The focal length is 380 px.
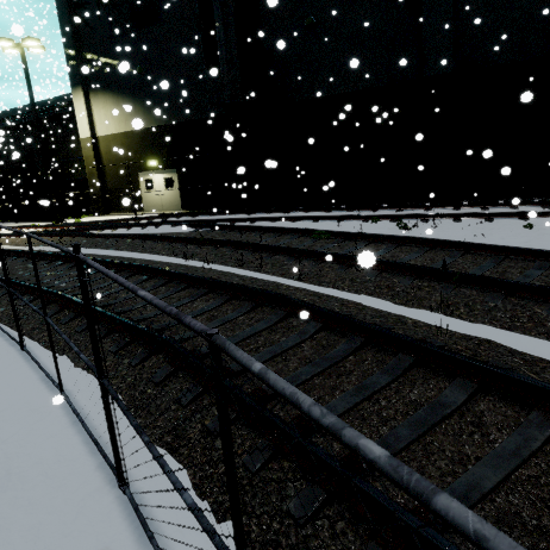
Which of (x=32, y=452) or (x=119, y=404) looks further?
(x=32, y=452)

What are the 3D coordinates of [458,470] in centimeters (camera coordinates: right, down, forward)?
(143, 152, 333)

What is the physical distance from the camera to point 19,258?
12.4 meters

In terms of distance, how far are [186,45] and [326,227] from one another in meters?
13.2

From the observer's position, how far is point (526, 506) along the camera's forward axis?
119 inches

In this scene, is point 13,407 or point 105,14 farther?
point 105,14

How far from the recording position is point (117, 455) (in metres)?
3.30

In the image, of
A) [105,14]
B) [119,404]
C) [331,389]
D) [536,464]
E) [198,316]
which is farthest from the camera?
[105,14]

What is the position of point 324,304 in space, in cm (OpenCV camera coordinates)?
(83, 47, 674)

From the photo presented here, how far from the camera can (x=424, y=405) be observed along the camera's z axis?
4096 mm

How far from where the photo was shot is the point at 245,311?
6.54 metres

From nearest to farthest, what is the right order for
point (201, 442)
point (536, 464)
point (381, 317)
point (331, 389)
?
point (536, 464) → point (201, 442) → point (331, 389) → point (381, 317)

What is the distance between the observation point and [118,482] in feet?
11.1

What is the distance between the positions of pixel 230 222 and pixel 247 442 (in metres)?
11.9

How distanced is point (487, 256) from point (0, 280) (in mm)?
11547

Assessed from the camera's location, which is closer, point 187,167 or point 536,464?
point 536,464

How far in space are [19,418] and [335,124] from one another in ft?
51.0

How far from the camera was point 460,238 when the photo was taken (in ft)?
34.8

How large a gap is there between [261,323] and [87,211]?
2344cm

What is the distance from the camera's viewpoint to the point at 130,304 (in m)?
7.42

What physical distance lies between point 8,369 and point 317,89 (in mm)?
16038

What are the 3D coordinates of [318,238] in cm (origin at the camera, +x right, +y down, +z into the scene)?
(124, -111, 1128)

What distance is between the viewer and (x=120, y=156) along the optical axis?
22.4 metres
